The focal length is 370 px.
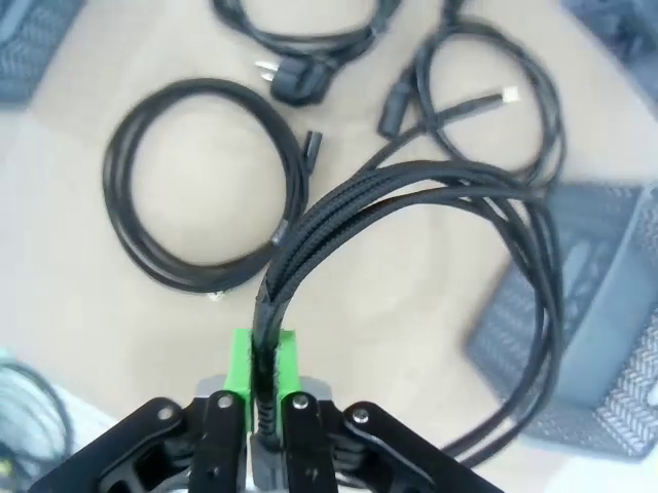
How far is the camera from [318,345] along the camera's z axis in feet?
1.07

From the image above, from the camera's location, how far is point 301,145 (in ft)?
0.94

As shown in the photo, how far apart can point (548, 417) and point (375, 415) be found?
306mm

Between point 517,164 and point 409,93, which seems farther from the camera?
point 517,164

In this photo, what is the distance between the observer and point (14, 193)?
0.26 m

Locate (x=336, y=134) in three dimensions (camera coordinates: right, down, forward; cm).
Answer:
(0.6, -9.8, 28.9)

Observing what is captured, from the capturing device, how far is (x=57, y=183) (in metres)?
0.27

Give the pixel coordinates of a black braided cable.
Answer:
(338, 216)

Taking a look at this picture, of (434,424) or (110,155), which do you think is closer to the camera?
(110,155)

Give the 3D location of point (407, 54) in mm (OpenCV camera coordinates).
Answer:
(66, -170, 280)

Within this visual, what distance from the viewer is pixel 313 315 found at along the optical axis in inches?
12.60

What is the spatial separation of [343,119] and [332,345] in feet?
0.64

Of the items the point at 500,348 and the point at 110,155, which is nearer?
the point at 110,155

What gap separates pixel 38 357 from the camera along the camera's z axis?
297 millimetres

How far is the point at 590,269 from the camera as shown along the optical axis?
0.23 meters

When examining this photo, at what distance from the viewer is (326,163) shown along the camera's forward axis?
29.3cm

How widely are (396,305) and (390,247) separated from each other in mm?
54

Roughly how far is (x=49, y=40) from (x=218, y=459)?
373mm
